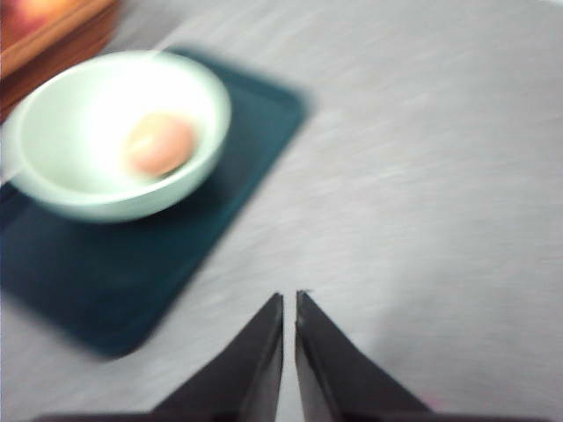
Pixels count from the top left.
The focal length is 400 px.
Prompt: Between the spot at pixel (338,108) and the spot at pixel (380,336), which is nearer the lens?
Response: Pretty sure it's the spot at pixel (380,336).

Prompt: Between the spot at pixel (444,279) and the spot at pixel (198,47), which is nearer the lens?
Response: Pretty sure it's the spot at pixel (444,279).

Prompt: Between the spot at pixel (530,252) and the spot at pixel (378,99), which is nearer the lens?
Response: Pretty sure it's the spot at pixel (530,252).

